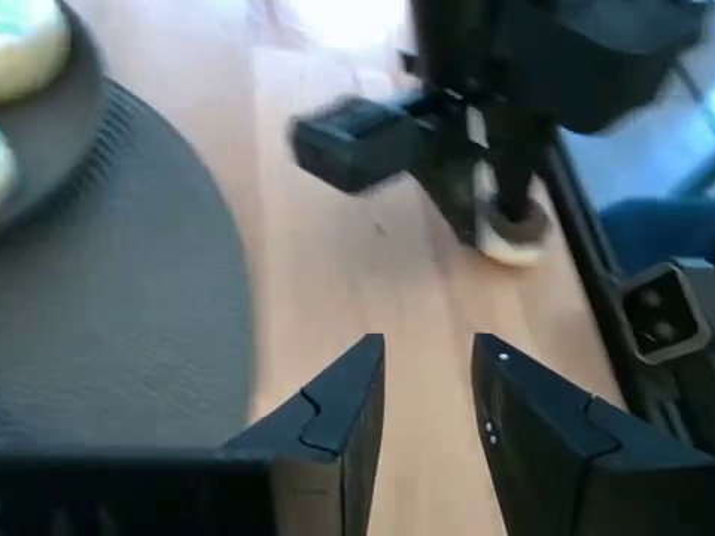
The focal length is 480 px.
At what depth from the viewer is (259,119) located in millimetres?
302

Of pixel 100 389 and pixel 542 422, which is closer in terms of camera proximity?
pixel 542 422

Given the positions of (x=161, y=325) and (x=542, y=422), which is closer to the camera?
(x=542, y=422)

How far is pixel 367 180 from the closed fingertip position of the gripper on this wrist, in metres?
0.10

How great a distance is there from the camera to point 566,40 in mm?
167

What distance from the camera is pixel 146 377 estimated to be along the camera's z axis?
0.21 metres

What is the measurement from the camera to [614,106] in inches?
6.49

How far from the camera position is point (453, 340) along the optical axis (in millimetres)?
258

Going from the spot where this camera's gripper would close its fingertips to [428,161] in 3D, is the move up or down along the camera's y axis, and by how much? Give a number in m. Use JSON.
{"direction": "up", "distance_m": 0.067}

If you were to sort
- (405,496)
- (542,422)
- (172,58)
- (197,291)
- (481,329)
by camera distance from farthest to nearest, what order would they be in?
(172,58)
(481,329)
(197,291)
(405,496)
(542,422)

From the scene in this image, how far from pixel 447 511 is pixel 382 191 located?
0.18 metres

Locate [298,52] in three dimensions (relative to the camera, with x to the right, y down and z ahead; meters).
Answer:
(-0.041, -0.152, 0.342)

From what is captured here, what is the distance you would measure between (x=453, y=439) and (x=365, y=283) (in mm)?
91

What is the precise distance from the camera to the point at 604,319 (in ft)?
0.92

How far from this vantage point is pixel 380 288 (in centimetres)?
26.3

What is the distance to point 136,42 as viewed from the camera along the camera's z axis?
31.2 centimetres

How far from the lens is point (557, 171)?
1.078 ft

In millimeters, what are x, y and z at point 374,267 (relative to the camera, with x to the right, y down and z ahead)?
(10, 0, 268)

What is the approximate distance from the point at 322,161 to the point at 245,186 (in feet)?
0.31

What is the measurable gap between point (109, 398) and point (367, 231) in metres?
0.15

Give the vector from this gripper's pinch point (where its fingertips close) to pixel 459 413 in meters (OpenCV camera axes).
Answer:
(0.037, 0.052, 0.129)

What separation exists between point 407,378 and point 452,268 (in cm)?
7.4

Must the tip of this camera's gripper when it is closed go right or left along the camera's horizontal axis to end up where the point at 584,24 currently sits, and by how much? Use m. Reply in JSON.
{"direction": "right", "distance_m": 0.065}

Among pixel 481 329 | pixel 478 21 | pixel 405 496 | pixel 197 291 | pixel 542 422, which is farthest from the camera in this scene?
pixel 481 329

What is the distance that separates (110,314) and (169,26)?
21.1 cm

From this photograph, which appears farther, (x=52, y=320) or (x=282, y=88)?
(x=282, y=88)

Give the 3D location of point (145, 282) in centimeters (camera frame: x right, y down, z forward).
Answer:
(-10.1, 0.7, 23.4)
